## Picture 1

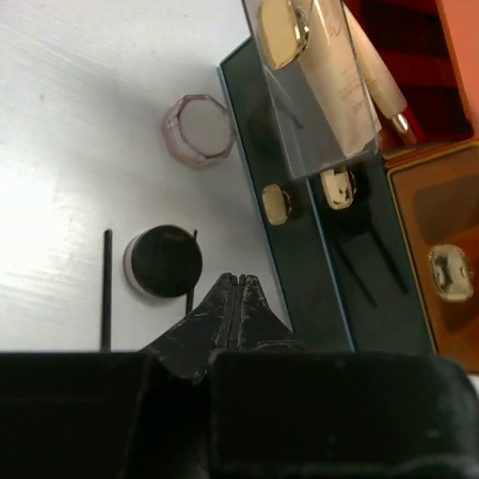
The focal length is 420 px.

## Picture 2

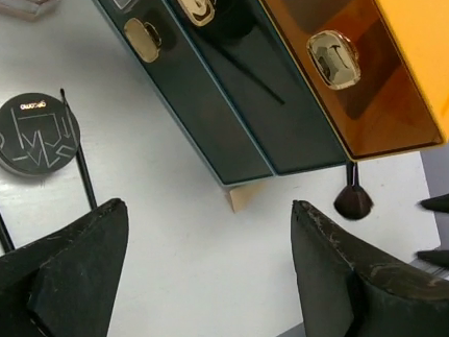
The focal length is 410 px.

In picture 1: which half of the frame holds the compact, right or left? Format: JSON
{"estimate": "left"}
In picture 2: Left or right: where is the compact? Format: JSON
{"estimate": "left"}
